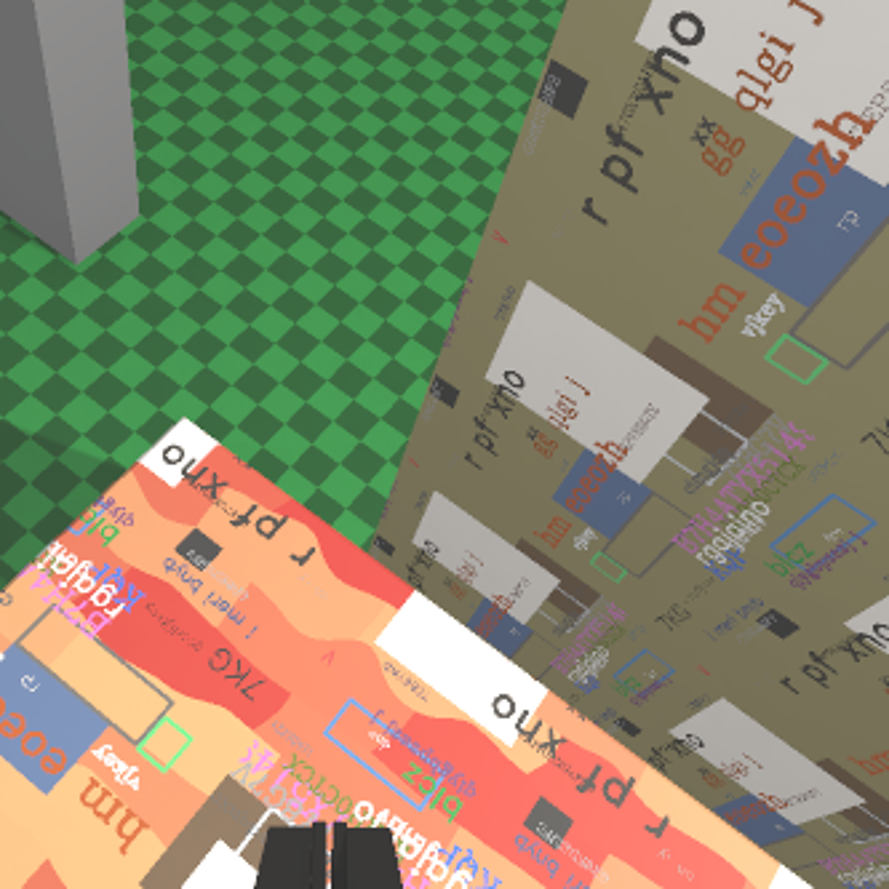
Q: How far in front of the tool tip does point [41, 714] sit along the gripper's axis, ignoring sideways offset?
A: 0.172 m
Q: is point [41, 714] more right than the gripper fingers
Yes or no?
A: no
